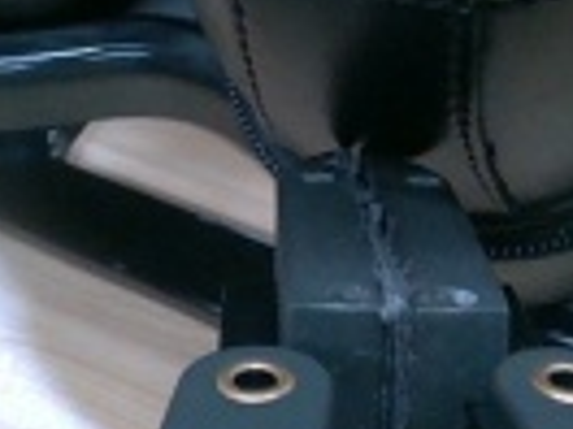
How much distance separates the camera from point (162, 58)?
19.6cm
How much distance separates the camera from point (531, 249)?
12.7cm
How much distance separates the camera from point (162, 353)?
28.2cm
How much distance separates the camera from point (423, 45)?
8.9cm
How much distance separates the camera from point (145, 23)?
20.0cm
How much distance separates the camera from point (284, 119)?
11.7cm
